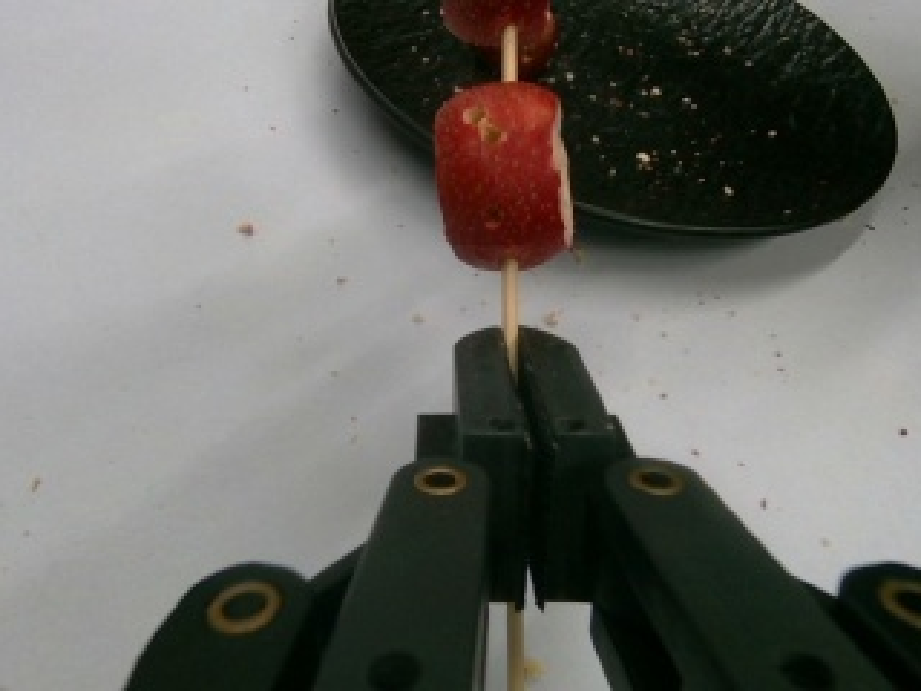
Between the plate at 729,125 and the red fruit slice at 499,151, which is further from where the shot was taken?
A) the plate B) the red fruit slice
A)
